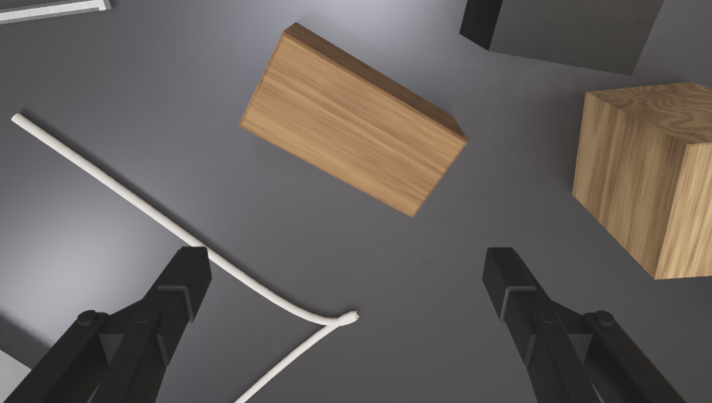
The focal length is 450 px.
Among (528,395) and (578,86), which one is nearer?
(578,86)

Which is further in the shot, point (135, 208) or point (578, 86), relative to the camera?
point (135, 208)

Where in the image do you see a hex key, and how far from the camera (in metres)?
(48,9), 0.195 metres

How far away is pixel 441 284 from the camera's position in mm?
265

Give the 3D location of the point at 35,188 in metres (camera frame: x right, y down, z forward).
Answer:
(-0.172, -0.007, 0.239)

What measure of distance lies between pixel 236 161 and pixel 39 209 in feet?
0.378

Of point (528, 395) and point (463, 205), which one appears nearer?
point (463, 205)

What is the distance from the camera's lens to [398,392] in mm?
307

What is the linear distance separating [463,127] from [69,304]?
254mm

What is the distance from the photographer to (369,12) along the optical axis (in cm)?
19.9

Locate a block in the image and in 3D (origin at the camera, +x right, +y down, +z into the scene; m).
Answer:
(352, 121), at (-0.001, -0.032, 0.181)

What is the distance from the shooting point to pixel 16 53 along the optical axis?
0.682 feet

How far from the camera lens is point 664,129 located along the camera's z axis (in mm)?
161

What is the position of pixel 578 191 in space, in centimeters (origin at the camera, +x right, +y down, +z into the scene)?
(11.3, -0.5, 23.0)

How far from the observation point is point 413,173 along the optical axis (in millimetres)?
191

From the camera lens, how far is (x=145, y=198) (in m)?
0.242

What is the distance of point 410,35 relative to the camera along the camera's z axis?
0.203 m

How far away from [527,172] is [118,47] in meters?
0.208

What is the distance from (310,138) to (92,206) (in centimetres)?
14.1
